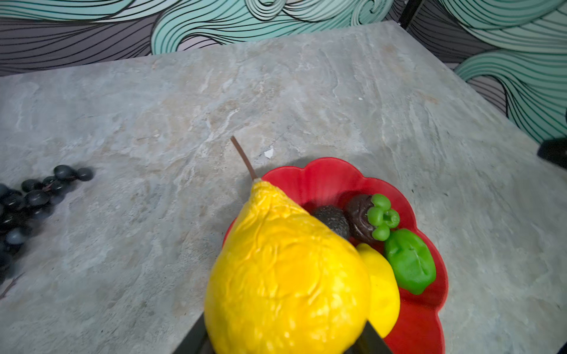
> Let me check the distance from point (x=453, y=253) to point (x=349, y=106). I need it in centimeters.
Approximately 29.9 cm.
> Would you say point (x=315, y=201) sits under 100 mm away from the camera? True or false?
False.
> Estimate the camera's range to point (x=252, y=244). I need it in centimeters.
Approximately 6.3 cm.
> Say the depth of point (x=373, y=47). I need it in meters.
Approximately 0.538 m.
